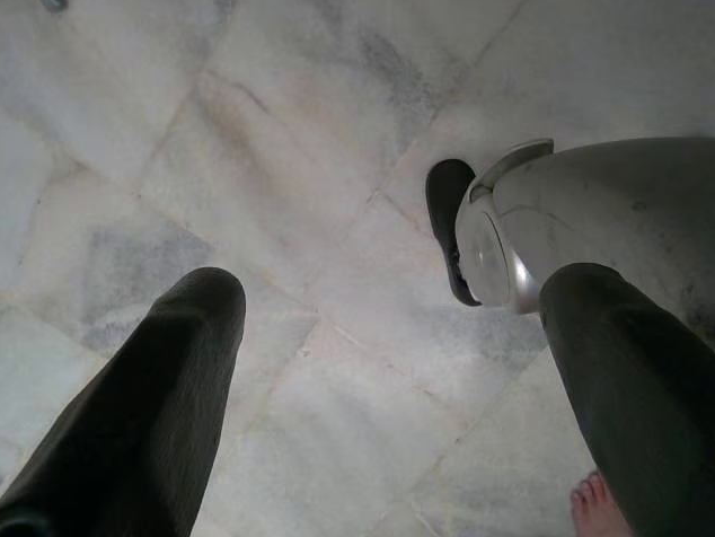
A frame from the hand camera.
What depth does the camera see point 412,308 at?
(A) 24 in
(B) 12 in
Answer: (A)
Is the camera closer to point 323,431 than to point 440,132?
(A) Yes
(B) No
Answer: (B)
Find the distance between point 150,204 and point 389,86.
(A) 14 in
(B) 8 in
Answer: (A)
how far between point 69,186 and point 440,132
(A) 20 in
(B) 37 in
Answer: (A)
